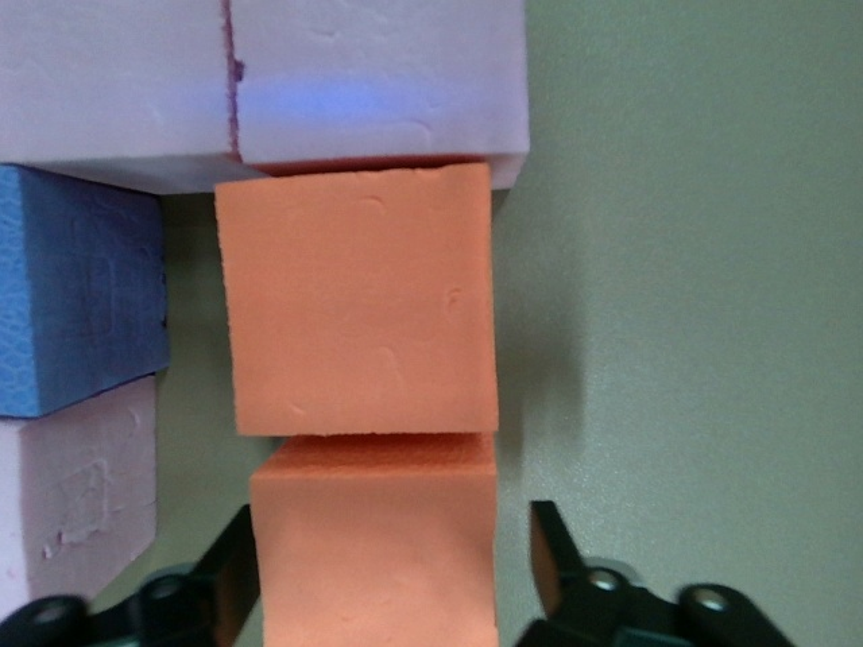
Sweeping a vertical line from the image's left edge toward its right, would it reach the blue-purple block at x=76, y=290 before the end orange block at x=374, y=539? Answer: yes
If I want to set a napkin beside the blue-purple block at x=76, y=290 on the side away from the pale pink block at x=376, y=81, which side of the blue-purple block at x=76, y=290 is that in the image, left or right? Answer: left
